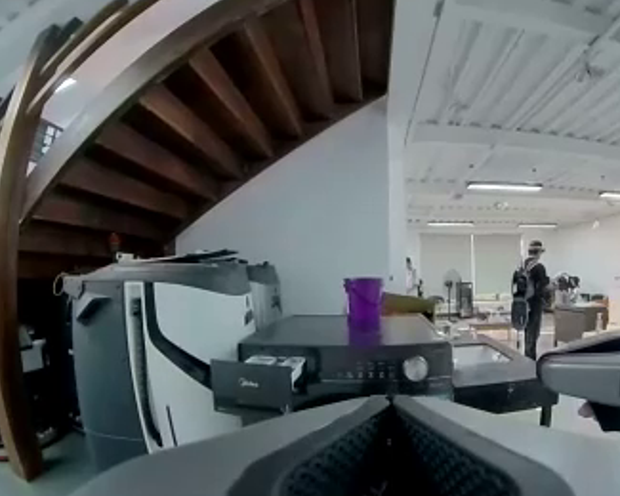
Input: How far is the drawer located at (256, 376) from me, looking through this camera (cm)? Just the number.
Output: 61.9
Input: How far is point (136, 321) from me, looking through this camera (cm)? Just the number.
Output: 95.9
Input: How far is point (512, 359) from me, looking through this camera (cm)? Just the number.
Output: 115.1
